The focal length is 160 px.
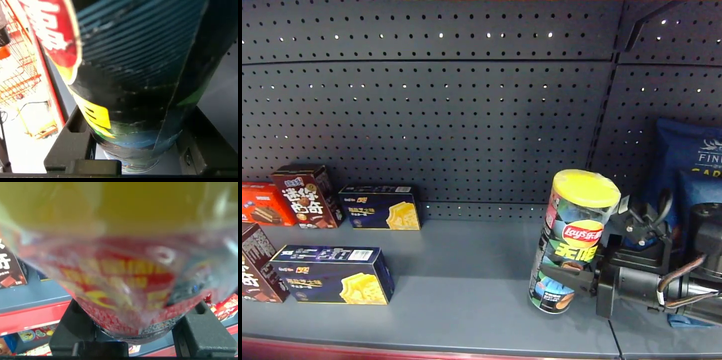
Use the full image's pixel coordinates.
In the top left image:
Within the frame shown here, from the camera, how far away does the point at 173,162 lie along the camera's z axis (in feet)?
0.705

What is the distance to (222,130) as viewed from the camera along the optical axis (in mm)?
238

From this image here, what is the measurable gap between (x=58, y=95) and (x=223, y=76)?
0.963 feet

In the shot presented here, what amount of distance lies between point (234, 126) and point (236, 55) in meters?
0.111

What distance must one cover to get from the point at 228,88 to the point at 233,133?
83 millimetres

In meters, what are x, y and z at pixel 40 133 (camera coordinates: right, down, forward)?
(-0.584, 0.332, 1.246)

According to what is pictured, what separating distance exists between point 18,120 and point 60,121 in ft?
4.375

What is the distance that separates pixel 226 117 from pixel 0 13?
824mm

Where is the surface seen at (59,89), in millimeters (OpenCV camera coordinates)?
(-110, 1, 309)

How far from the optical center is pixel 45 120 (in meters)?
1.330

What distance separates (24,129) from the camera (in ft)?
4.322

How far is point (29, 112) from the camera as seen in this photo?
4.534 feet

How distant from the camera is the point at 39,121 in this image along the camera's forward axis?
1.328m

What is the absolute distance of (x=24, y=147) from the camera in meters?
1.215

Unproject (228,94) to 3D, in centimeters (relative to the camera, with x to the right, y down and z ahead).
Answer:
(18.6, 0.9, 27.2)

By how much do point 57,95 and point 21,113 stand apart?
131.6 cm

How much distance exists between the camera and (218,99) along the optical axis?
0.881 ft

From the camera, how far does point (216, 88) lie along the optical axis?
281mm
